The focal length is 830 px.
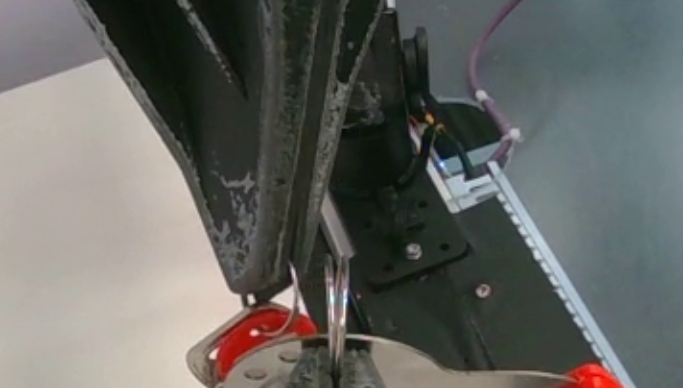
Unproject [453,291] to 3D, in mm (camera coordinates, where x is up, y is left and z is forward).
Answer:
(-63, -72, 531)

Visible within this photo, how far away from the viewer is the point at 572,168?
581 mm

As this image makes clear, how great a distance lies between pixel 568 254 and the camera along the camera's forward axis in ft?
1.75

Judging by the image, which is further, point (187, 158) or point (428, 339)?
point (428, 339)

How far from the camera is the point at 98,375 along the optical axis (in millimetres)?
538

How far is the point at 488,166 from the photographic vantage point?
593mm

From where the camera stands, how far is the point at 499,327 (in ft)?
1.66

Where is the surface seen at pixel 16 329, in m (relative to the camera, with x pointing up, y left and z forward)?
(-0.096, 0.229, 0.574)

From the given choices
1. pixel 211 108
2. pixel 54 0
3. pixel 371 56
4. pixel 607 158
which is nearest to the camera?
pixel 211 108

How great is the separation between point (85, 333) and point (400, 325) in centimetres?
21.8

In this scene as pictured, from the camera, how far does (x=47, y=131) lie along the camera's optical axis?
70.6 cm

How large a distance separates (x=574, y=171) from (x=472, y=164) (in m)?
0.07

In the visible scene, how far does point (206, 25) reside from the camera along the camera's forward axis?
15.6 cm

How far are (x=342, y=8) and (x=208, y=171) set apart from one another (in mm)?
43

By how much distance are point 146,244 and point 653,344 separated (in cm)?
35.4

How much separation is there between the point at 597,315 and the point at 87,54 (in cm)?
56.0

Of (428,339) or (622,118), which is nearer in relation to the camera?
(428,339)

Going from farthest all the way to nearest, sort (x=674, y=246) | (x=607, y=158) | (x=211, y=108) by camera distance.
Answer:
(x=607, y=158)
(x=674, y=246)
(x=211, y=108)

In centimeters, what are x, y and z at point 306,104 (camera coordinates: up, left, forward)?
(1.6, 0.6, 15.0)

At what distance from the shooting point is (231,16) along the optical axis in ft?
0.52

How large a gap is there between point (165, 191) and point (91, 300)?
0.348 feet

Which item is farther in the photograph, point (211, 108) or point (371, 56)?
point (371, 56)

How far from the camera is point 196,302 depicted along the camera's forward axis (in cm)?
56.5
